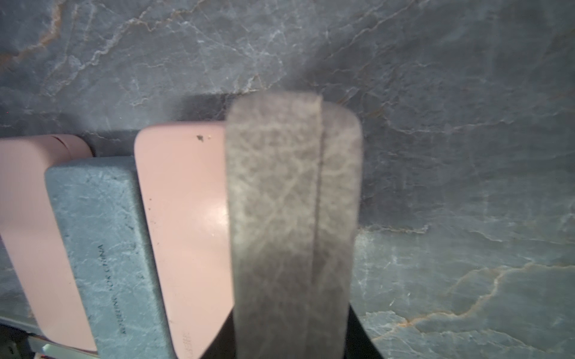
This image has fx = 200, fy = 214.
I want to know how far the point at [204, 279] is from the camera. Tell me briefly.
About 11.6 cm from the camera.
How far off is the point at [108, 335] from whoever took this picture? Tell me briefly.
Estimated at 14.2 cm.
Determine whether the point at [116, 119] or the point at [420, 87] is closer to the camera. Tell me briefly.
The point at [420, 87], by the look of it.
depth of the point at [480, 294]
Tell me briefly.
Approximately 12.4 cm.
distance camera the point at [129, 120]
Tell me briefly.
14.1 cm or so.
